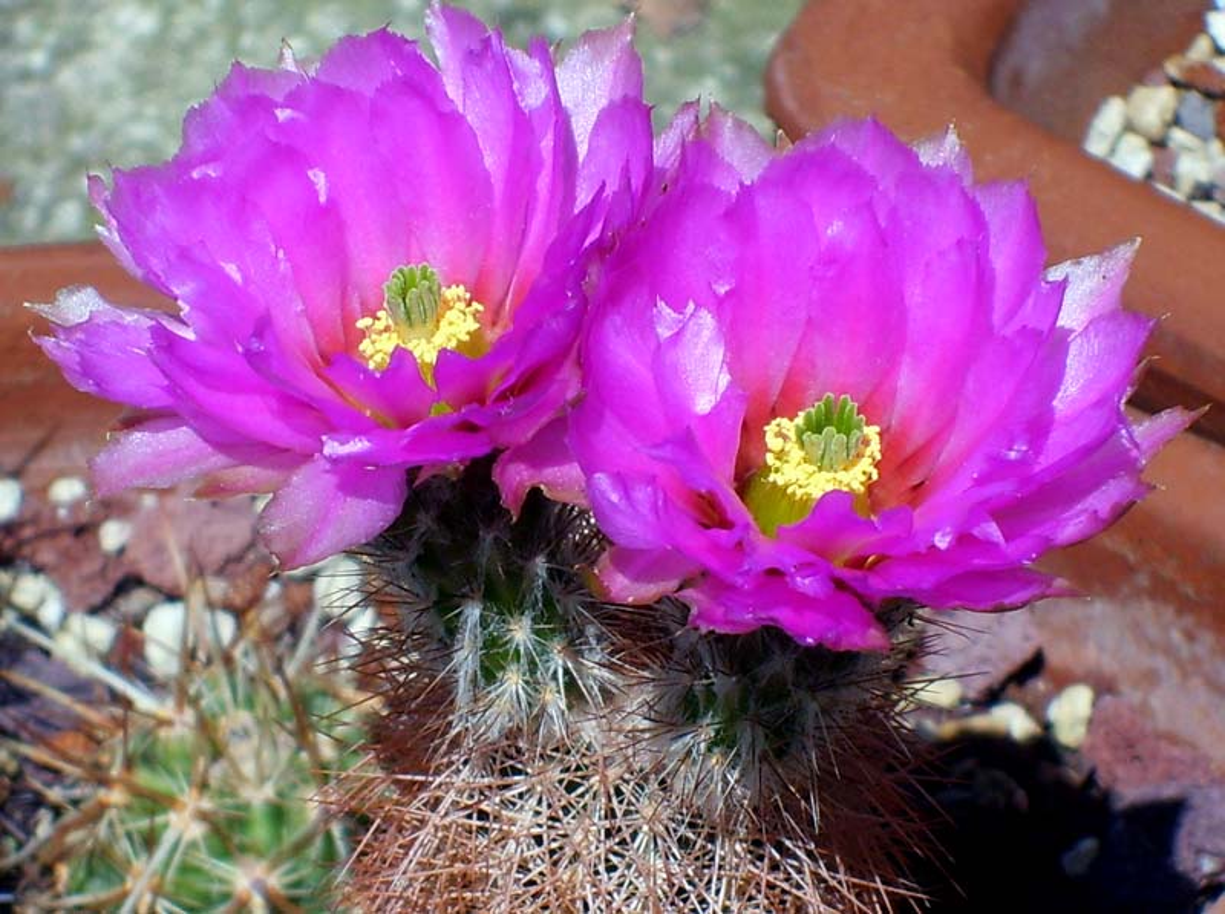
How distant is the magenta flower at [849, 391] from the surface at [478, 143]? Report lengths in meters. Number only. 0.051
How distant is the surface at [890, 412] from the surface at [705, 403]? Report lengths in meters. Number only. 0.028
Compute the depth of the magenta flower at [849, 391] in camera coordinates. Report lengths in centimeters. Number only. 25.6
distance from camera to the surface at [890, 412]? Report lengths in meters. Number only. 0.256
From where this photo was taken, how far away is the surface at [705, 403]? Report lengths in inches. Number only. 9.4
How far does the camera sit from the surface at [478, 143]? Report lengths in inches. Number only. 9.7
